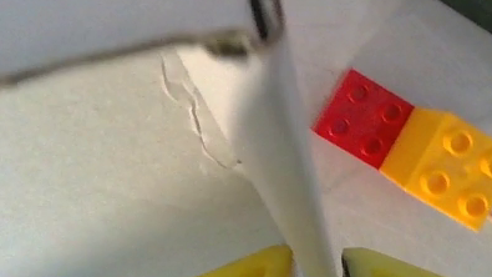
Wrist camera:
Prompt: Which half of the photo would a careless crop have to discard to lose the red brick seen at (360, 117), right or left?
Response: Right

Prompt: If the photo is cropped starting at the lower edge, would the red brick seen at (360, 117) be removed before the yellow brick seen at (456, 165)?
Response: No

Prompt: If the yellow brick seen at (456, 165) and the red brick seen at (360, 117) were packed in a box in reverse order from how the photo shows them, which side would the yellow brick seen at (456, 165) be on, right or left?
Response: Left

